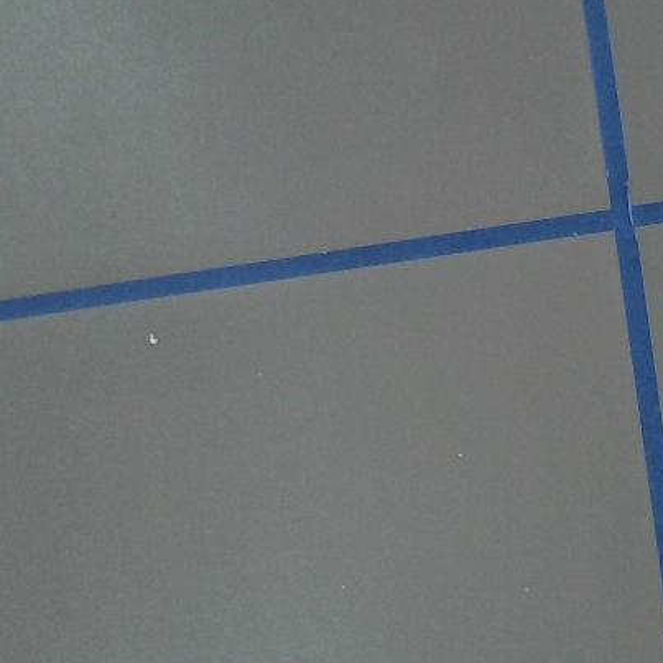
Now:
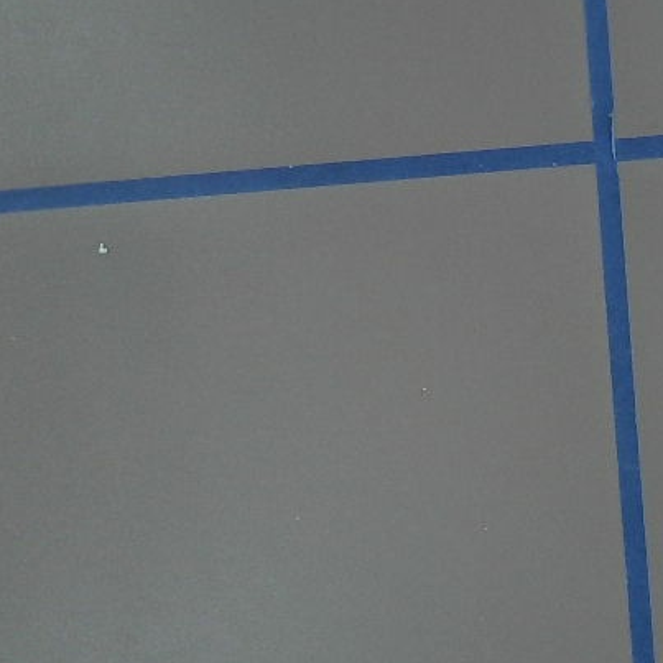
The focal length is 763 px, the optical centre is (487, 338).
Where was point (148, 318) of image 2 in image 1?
[196, 402]
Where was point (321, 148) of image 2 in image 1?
[351, 233]
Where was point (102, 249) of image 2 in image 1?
[153, 340]
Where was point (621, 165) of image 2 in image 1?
[639, 230]
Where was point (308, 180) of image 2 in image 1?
[340, 263]
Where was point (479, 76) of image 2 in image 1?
[496, 155]
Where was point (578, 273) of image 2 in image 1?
[603, 337]
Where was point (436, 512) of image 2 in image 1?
[479, 577]
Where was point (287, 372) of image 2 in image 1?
[328, 447]
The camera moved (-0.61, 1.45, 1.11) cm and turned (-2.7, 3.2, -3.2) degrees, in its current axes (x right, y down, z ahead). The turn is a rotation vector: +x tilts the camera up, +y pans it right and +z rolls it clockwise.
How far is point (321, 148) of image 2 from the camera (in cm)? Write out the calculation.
In image 1: (351, 233)
Lens distortion: small
With the camera's turn undone = (351, 233) rotated by (2.7, -3.2, 3.2) degrees = (313, 186)
Disparity in y = 186 - 148 = 38 px
Pixels from centre = 186 - 338 = -152 px
Depth = (focal length * move down - pixels from centre * move ahead) / disparity = (763 * 1.45 - (-152) * 1.11) / 38 = (1106.35 - (-168.72)) / 38 = 1275.07 / 38 = 33.6 cm
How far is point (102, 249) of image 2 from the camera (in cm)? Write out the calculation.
In image 1: (153, 340)
Lens distortion: small
With the camera's turn undone = (153, 340) rotated by (2.7, -3.2, 3.2) degrees = (102, 283)
Disparity in y = 283 - 249 = 34 px
Pixels from centre = 283 - 338 = -55 px
Depth = (focal length * move down - pixels from centre * move ahead) / disparity = (763 * 1.45 - (-55) * 1.11) / 34 = (1106.35 - (-61.05)) / 34 = 1167.4 / 34 = 34.3 cm
